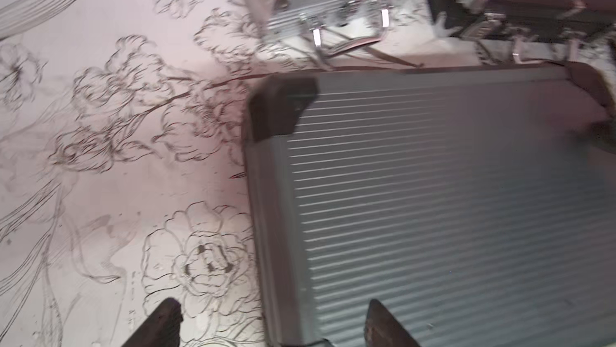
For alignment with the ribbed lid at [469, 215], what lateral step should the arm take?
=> Right: 0.134 meters
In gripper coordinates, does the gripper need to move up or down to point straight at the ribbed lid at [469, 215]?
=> Down
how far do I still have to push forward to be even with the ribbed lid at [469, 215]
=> Around 0.091 meters
